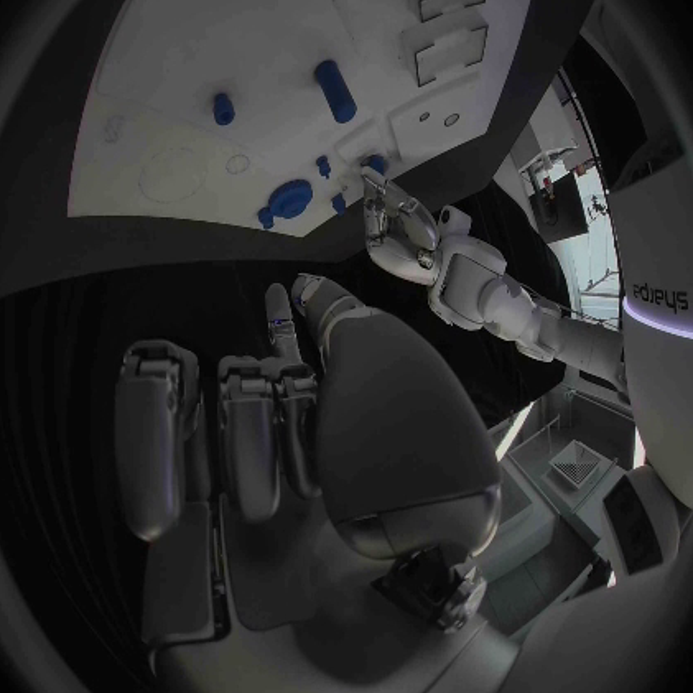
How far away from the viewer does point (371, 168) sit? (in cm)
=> I'd say 25 cm.
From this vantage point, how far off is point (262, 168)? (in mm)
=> It's about 191 mm away.
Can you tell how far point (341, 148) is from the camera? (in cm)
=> 21 cm or so.
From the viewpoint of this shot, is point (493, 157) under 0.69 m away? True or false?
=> true
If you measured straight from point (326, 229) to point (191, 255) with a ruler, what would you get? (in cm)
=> They're about 30 cm apart.
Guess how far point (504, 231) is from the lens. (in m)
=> 1.25 m or so.
